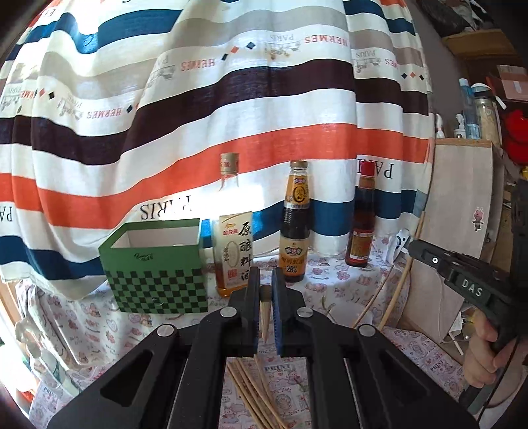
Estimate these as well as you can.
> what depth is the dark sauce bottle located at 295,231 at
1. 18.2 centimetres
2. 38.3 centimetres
2
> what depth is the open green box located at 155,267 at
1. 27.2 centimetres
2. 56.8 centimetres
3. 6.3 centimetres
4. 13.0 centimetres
1
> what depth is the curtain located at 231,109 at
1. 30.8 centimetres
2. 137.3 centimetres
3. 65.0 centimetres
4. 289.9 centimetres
1
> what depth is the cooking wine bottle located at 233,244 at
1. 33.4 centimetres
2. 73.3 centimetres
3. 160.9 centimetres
1
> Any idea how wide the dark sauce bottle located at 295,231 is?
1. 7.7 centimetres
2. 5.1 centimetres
2
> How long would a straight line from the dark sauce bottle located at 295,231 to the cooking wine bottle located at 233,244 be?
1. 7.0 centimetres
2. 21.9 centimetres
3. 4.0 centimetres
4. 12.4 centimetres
4
